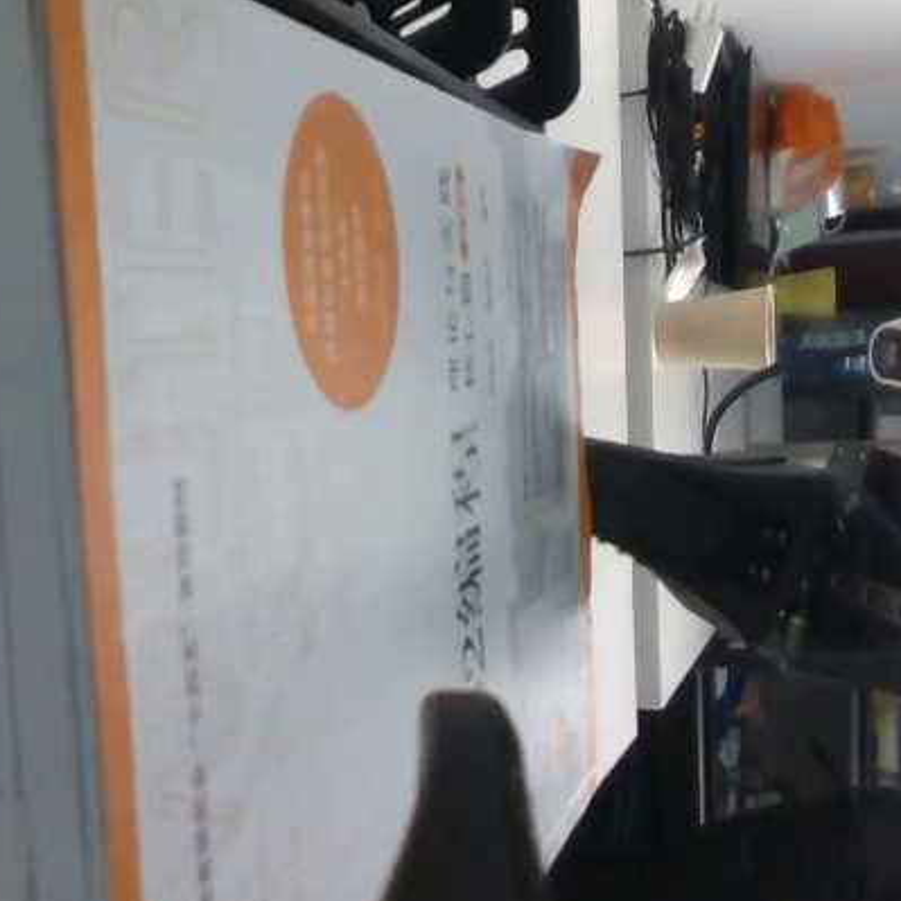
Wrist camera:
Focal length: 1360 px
The paper cup at (723, 328) appears at a camera distance of 1.2 metres.
